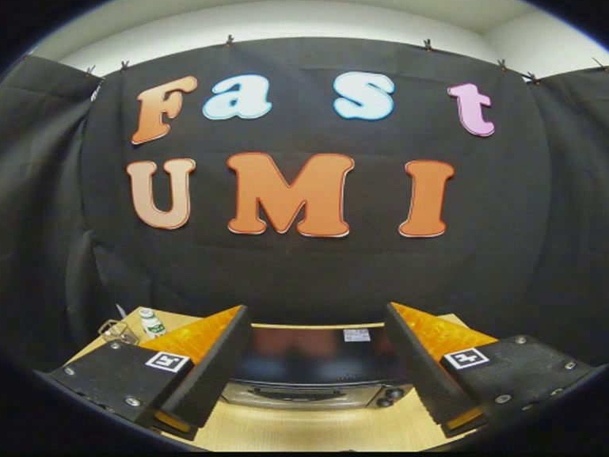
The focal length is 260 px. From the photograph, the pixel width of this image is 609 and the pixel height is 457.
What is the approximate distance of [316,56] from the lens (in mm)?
766

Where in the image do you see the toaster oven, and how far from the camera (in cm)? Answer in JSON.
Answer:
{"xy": [312, 369], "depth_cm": 45.9}

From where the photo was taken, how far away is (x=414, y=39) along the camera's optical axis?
710 mm

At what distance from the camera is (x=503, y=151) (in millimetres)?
774

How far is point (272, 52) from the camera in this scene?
2.522 ft

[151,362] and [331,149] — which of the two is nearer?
[151,362]

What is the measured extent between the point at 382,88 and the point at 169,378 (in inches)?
39.79

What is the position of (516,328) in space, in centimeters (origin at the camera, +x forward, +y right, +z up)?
(94.8, 115.7, -65.3)

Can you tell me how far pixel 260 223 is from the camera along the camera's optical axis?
36.21 inches

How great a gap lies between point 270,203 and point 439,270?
0.713 metres

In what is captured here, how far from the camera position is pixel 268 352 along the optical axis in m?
0.516

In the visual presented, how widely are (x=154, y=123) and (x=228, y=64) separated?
413mm

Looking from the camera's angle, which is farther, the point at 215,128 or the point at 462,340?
the point at 215,128

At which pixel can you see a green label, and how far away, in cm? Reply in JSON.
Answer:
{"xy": [150, 321], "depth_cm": 55.5}

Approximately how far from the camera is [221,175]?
0.892m

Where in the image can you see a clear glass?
(118, 332)

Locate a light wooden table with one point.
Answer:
(312, 428)

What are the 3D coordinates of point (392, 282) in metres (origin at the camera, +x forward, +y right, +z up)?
(0.931, 0.333, -0.239)

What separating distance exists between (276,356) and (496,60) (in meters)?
1.561

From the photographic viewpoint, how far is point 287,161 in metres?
0.862
